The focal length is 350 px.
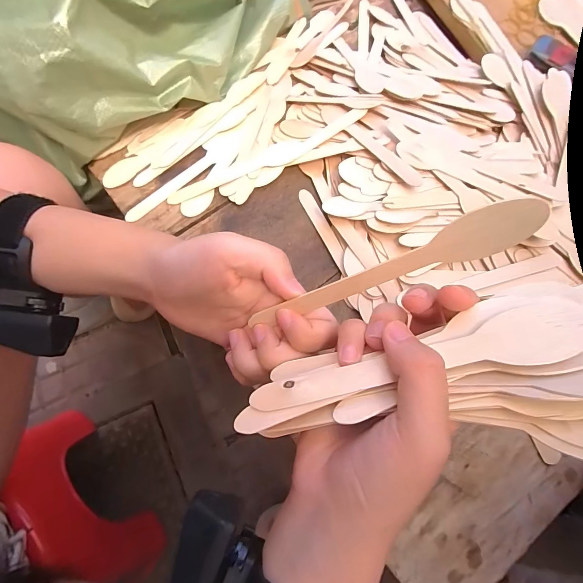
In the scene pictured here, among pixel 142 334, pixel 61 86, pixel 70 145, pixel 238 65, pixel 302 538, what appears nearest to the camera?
pixel 302 538

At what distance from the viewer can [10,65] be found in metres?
0.286

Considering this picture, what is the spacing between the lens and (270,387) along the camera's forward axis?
0.179 metres

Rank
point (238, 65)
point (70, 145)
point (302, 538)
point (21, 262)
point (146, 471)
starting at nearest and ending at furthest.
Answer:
point (302, 538) → point (21, 262) → point (70, 145) → point (238, 65) → point (146, 471)

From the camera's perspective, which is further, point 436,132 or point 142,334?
point 142,334

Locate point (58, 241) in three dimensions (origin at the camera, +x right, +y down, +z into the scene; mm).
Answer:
(-145, -31, 219)

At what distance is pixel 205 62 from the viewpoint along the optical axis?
0.374 meters

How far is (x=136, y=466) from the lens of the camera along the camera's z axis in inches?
25.87

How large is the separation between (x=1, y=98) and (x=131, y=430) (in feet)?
1.883

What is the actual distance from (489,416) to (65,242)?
0.252 meters

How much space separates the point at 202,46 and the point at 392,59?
0.236 metres

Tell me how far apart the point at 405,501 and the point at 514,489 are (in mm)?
236

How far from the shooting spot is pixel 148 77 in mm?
347

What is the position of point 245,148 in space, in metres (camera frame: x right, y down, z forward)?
(-0.052, -0.162, 0.398)

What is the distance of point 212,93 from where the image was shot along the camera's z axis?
0.403m

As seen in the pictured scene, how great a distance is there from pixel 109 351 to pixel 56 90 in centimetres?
53.1

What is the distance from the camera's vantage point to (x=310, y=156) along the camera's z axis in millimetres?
387

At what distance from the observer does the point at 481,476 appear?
1.000ft

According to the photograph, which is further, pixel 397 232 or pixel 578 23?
pixel 578 23

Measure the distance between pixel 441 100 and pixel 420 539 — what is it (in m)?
0.449

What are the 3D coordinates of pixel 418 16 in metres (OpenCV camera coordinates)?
(0.174, -0.378, 0.482)

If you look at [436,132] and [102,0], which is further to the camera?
[436,132]

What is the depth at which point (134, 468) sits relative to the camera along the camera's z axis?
65.6 cm
